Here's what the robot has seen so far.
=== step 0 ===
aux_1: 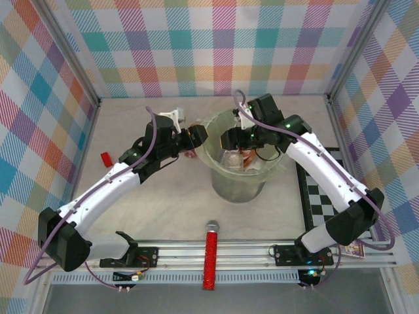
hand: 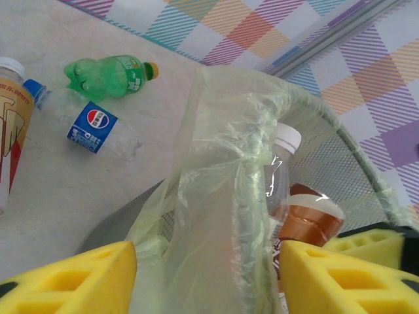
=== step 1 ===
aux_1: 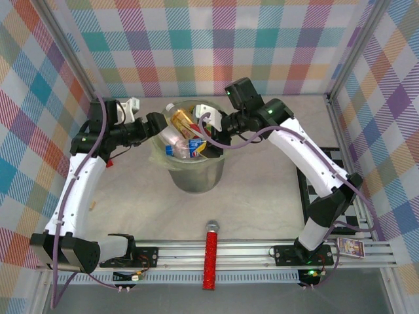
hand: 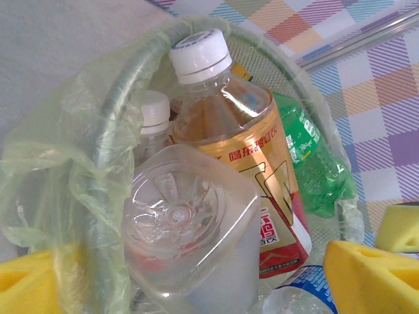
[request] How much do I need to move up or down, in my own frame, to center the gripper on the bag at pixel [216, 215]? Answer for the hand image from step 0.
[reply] Up 0.2 centimeters
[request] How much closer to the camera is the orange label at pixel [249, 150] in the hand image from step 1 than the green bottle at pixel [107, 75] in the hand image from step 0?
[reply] 23.0 centimeters
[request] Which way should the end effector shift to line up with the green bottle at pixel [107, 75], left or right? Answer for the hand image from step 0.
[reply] Left
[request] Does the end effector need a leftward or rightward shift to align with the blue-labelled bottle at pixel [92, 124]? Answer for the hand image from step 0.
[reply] Left
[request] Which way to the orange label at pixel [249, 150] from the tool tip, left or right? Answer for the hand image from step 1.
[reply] Right
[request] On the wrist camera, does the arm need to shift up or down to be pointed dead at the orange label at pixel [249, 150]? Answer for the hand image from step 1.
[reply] Up
